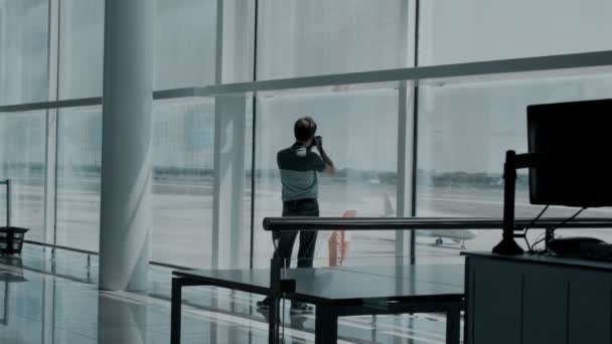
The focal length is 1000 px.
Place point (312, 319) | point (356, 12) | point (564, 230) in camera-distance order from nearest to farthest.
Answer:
point (312, 319), point (564, 230), point (356, 12)

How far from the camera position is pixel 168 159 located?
1190 cm

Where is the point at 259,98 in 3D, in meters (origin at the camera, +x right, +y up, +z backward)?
(-0.49, 0.78, -10.55)

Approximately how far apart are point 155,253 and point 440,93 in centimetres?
499

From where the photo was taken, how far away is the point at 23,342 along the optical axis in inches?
266

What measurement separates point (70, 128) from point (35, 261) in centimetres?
240

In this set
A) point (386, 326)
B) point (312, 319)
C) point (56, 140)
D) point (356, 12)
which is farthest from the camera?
point (56, 140)

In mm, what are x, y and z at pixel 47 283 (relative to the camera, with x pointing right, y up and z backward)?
(-2661, -1146, -10336)

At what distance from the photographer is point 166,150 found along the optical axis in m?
11.9

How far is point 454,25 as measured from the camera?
26.7 ft

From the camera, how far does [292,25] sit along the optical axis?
32.2 feet

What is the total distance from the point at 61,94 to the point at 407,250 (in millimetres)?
7158

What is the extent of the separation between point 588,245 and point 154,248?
9610mm

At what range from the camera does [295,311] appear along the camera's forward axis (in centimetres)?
369

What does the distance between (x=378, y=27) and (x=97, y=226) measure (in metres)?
6.25

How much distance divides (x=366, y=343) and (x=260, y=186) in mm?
5336

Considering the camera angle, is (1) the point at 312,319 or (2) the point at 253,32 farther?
(2) the point at 253,32

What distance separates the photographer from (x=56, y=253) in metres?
13.7

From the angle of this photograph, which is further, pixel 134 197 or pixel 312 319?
pixel 134 197

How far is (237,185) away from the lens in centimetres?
1069

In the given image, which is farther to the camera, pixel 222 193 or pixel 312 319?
pixel 222 193

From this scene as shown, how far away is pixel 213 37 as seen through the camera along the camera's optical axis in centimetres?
1077

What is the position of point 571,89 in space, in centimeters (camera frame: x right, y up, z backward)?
(200, 63, -757)
